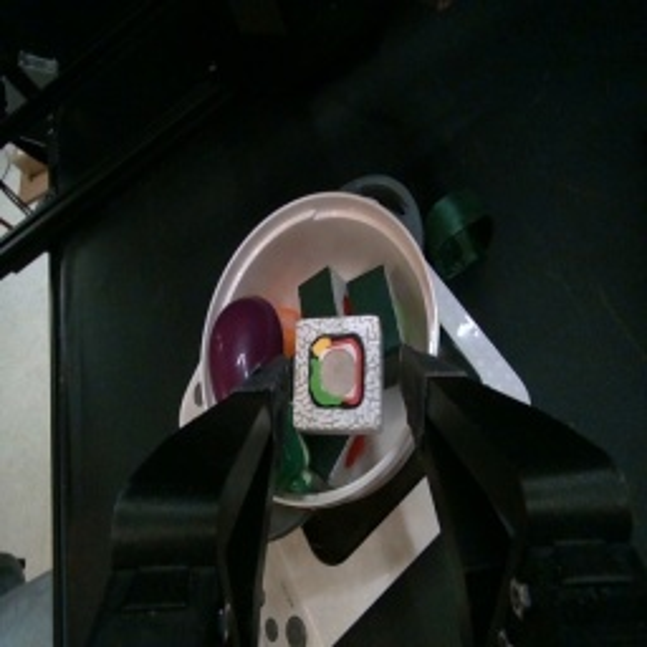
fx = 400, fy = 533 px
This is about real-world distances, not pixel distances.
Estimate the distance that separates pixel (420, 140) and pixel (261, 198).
Close to 146 mm.
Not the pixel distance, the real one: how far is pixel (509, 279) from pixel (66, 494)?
roughly 379 mm
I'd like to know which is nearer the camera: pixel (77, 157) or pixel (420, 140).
That would be pixel (420, 140).
